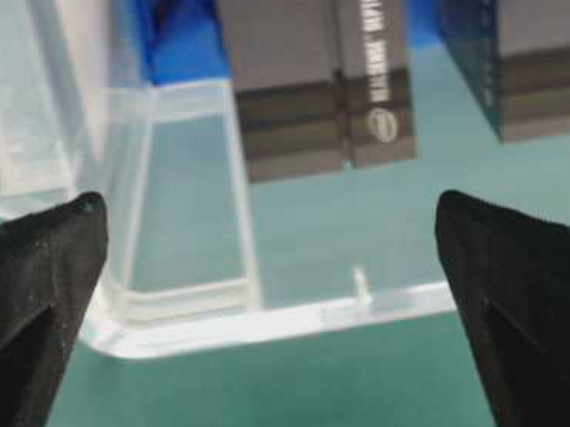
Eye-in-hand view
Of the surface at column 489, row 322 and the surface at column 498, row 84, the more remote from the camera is the surface at column 498, row 84.
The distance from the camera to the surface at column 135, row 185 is thirty-three centimetres.
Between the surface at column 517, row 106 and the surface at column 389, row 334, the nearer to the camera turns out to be the surface at column 517, row 106.
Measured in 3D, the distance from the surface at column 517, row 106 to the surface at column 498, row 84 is one centimetre.
